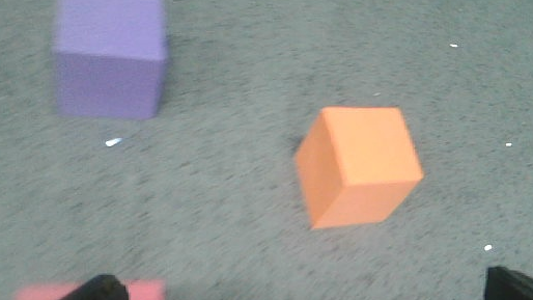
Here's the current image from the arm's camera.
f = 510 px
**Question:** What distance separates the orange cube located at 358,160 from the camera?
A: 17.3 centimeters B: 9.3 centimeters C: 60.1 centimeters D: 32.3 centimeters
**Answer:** D

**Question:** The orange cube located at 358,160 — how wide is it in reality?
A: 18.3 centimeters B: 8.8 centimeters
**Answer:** B

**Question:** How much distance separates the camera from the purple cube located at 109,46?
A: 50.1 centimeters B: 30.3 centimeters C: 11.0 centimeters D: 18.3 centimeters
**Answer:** B

